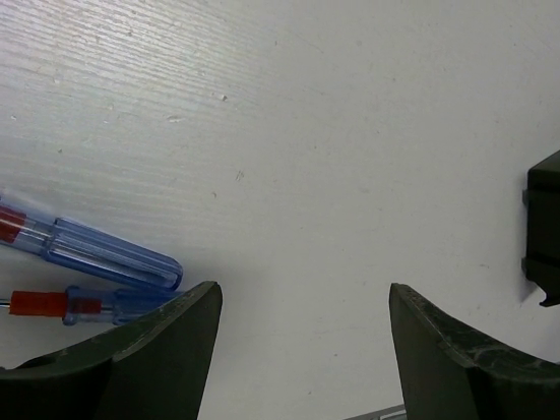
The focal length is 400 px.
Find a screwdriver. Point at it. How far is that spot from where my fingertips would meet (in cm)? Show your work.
Where the fingertips would meet: at (303, 292), depth ≈ 14.9 cm
Screwdriver: at (118, 307), depth ≈ 21.1 cm
Forward = object depth - fingertip depth = 21.1 - 14.9 = 6.2 cm
Right of the fingertips ≈ -10.1 cm
Down from the fingertips ≈ 1.5 cm
Distance = sqrt(forward^2 + right^2 + down^2) = sqrt(6.2^2 + (-10.1)^2 + 1.5^2) = 11.9 cm
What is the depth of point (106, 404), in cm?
7.3
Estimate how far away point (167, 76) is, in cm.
20.5
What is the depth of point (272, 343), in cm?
29.5
